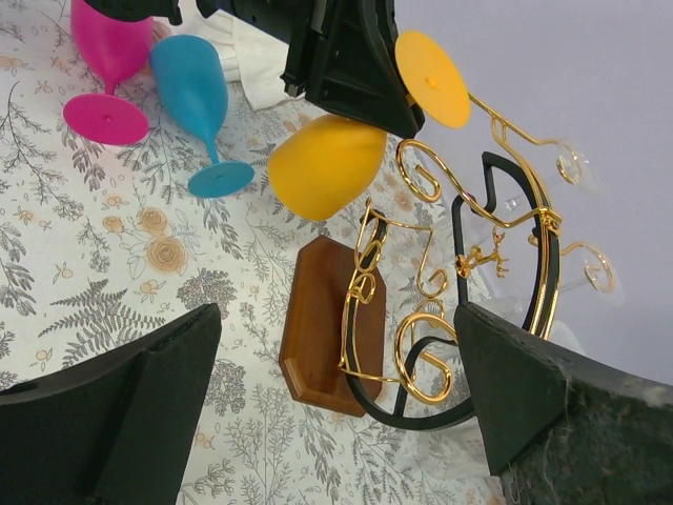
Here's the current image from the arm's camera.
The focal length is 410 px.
> Would it be wrong to say the blue goblet at x=185, y=65 is in the left half of the picture?
no
> Hand placement for shoving the pink goblet at x=113, y=46 away from the gripper: left or right side of it, from the camera's view?
right
